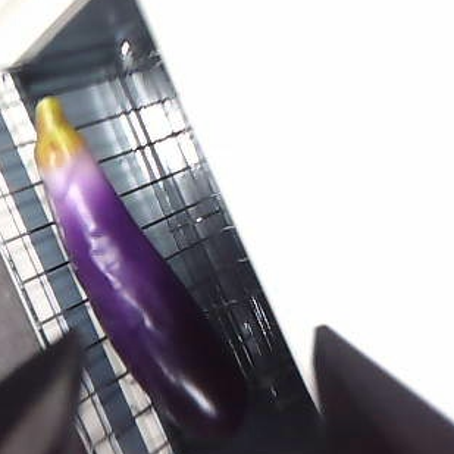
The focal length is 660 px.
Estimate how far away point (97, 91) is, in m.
0.449
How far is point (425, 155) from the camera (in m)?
0.371
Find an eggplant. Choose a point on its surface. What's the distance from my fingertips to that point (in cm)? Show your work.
Where the fingertips would meet: at (202, 348), depth ≈ 12.3 cm
Eggplant: at (134, 278), depth ≈ 33.7 cm
Ahead = object depth - fingertip depth = 33.7 - 12.3 = 21.4 cm
Right of the fingertips ≈ -3.3 cm
Down from the fingertips ≈ 1.6 cm
Total distance = √(ahead² + right² + down²) = √(21.4² + (-3.3)² + 1.6²) = 21.7 cm
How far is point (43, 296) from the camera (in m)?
0.393
